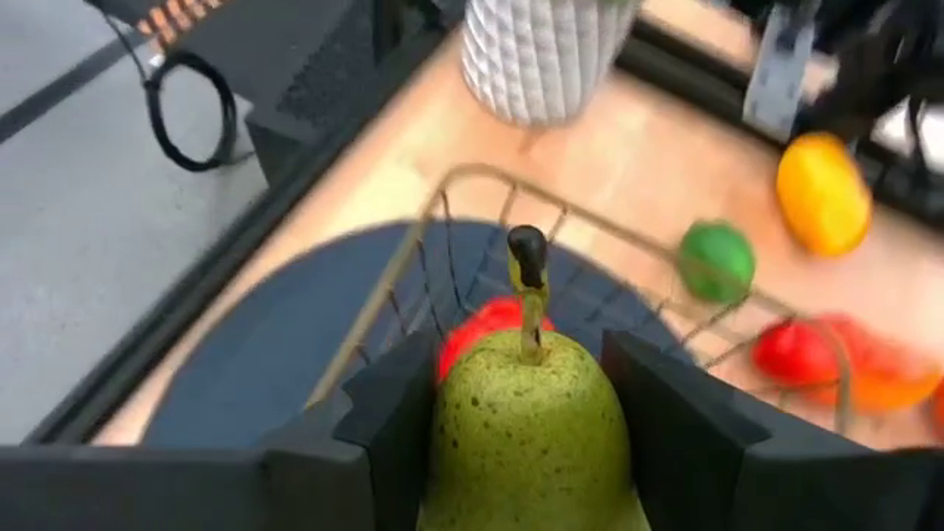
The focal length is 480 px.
If a plate must go to the right of both the orange pepper at (823, 196) and the green pear at (528, 449) in the image, which one must it go beside, the orange pepper at (823, 196) or the green pear at (528, 449)?
The orange pepper.
If an editor dragged the two together until they overlapped, respecting occlusion by depth, which of the orange pepper at (823, 196) or the green pear at (528, 449) would get covered?
The orange pepper.
Taking error as where the robot ended minus where it should be, in image x increasing rightward: if it should be at the orange pepper at (823, 196) but ended at the green pear at (528, 449), is the error negative or positive?
Negative.
